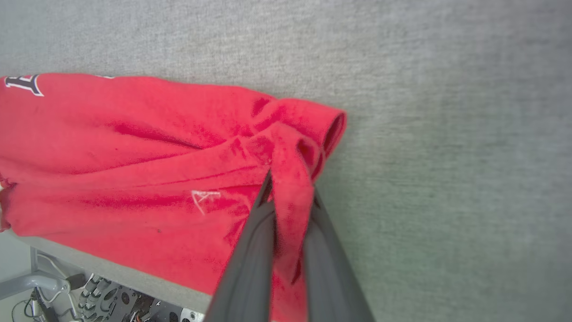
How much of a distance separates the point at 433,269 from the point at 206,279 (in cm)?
11.6

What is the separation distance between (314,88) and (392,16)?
4.2 centimetres

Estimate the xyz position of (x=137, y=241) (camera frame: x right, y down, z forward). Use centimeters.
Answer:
(-9.7, 5.2, 14.7)

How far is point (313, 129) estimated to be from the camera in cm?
9.5

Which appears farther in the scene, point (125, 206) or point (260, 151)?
point (125, 206)

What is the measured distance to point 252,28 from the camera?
0.112 meters

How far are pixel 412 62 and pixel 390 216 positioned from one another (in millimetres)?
65

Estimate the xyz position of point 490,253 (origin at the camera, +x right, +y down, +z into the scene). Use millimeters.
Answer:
(83, 37, 90)

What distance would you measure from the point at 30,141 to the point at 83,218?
80mm

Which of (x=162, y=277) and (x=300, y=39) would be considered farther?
(x=162, y=277)

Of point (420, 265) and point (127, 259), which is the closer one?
point (420, 265)

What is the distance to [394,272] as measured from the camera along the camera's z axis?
103mm

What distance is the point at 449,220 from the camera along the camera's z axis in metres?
0.093

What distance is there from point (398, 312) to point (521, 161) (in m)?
0.082

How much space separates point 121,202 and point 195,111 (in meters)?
0.083

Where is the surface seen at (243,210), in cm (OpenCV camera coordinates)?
(-2.1, 2.5, 11.4)

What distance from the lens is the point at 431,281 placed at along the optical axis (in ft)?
0.323

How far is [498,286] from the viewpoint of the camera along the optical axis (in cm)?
9.0

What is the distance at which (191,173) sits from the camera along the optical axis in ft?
0.394

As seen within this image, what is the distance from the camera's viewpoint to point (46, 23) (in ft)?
0.568

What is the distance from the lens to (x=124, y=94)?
13.2 cm

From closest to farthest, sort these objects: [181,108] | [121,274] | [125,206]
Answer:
[181,108] → [125,206] → [121,274]

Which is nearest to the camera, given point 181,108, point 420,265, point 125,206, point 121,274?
point 420,265
